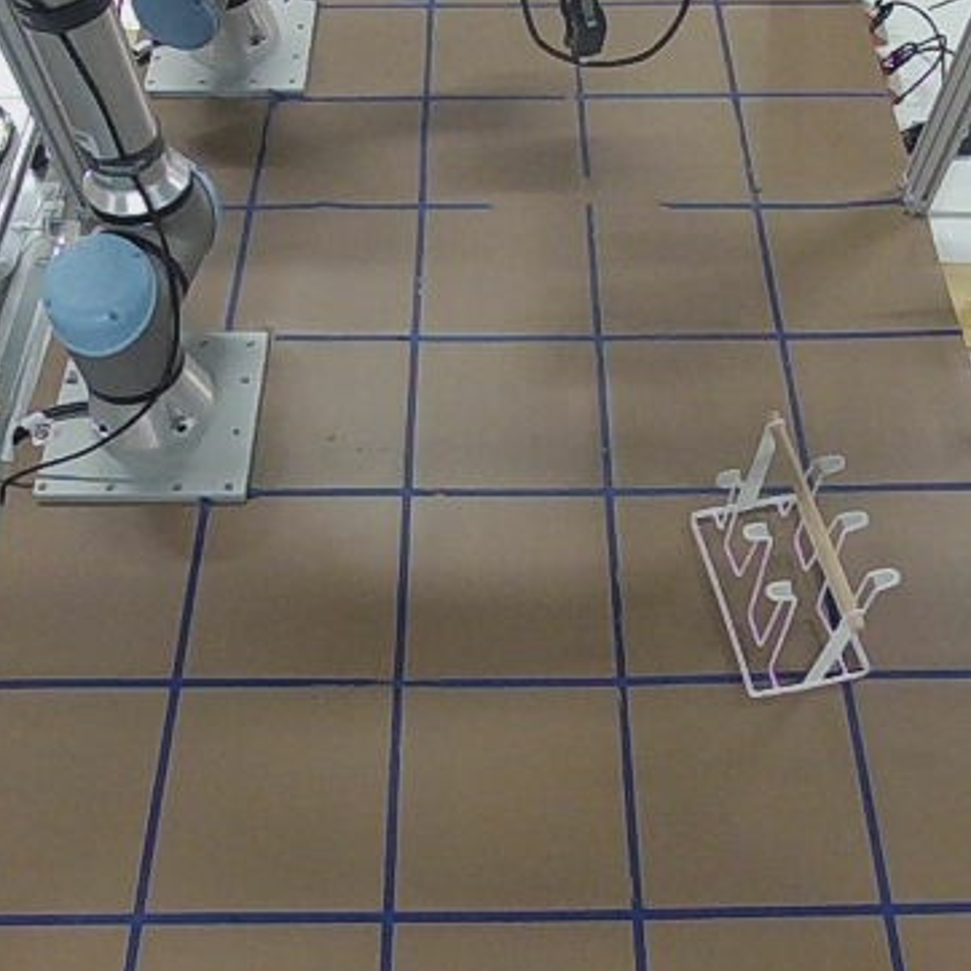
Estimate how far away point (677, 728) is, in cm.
103.4
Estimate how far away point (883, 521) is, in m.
1.155
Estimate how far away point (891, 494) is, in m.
1.177
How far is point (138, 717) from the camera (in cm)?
104.4
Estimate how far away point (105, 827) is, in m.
0.989
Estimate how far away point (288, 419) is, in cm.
123.6
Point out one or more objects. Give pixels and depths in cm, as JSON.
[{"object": "white wire cup rack", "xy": [773, 553], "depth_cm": 113.9}]
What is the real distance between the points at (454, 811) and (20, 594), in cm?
55.2
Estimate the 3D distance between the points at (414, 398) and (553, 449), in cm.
19.2
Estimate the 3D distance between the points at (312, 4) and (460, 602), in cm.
112.5
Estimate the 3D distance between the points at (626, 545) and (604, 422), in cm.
17.6
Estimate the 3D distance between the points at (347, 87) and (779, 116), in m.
0.673
